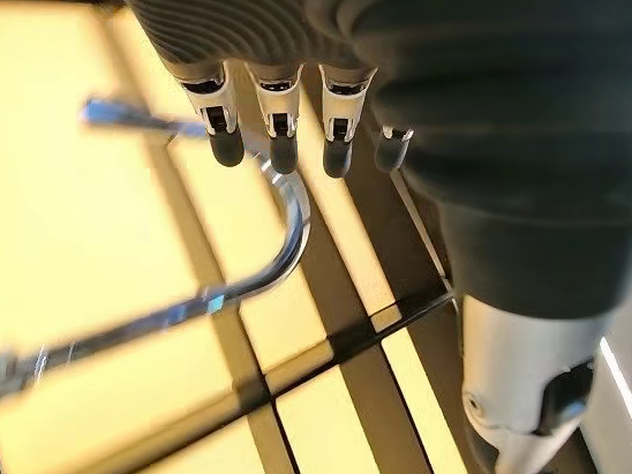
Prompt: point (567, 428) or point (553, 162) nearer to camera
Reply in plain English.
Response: Weighing point (567, 428) against point (553, 162) for camera distance, the nearer is point (553, 162).

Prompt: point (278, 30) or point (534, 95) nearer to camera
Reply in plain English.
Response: Weighing point (278, 30) against point (534, 95) for camera distance, the nearer is point (534, 95).

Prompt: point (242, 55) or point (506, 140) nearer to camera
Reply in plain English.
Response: Weighing point (242, 55) against point (506, 140) for camera distance, the nearer is point (506, 140).

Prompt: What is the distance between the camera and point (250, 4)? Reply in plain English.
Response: In camera coordinates, point (250, 4) has a depth of 0.071 meters.

